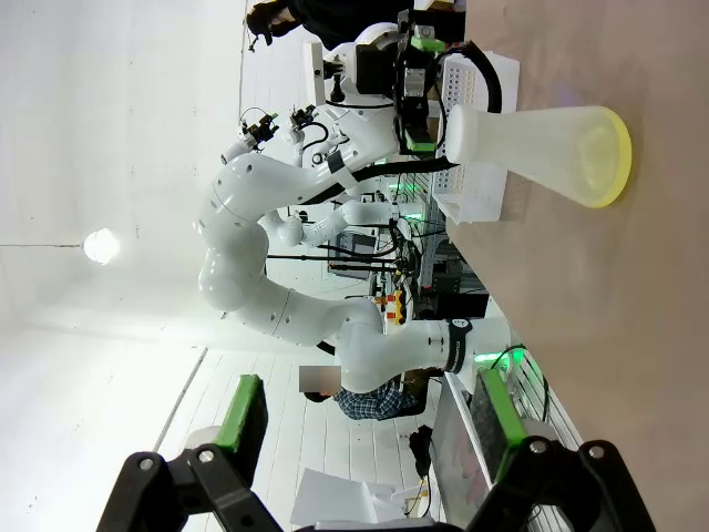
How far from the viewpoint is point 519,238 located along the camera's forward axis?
56.0 cm

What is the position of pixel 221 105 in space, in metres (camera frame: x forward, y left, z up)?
(4.024, 1.507, 1.862)

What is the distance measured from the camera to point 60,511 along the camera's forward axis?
1.68 metres

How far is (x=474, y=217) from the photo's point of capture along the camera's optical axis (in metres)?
0.64

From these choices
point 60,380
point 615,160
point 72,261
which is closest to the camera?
point 615,160

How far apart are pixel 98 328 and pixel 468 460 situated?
4.04 meters

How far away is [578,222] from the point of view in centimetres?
40.2

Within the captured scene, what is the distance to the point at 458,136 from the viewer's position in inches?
12.92

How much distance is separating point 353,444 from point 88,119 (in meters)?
4.59

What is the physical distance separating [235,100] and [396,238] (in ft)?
9.60

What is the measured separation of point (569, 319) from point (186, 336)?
3.95 metres

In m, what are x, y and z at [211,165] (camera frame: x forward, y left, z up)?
(4.273, 1.664, 1.230)

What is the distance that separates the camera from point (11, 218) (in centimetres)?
339.5

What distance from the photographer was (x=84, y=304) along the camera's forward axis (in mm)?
3997

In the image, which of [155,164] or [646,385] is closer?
[646,385]

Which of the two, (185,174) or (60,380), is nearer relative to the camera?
(60,380)

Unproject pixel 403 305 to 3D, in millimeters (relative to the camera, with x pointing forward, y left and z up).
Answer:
(2059, -245, -166)

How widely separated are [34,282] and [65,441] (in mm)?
2712

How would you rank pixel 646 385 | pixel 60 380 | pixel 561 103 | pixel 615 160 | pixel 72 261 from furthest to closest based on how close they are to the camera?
pixel 72 261 > pixel 60 380 > pixel 561 103 > pixel 615 160 > pixel 646 385

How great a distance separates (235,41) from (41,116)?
2525 mm

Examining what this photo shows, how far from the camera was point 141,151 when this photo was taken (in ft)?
13.33

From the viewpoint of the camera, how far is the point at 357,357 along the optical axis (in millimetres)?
778

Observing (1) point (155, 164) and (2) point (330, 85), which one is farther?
(1) point (155, 164)
